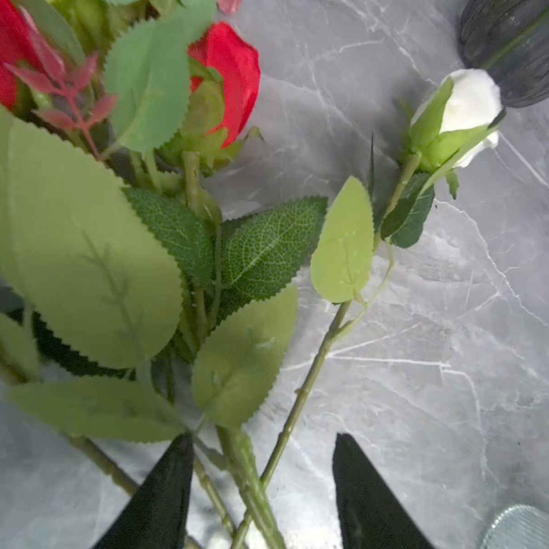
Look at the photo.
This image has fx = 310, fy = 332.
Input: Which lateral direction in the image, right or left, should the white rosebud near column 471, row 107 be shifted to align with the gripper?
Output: left
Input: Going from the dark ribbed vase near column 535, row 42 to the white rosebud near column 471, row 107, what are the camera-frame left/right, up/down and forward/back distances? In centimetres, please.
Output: left: 7.4 / down: 6.5 / back: 4.2
